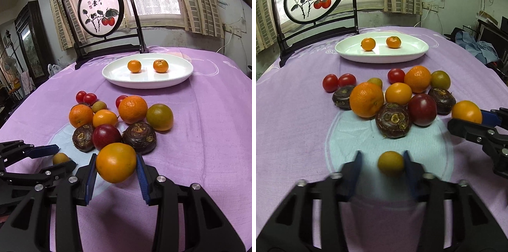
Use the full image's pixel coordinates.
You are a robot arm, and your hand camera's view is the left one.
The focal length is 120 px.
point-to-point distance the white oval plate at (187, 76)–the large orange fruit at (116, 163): 22.9 centimeters
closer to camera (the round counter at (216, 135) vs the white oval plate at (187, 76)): the round counter
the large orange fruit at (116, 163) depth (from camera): 9.6 centimeters
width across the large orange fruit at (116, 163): 3.7 centimeters
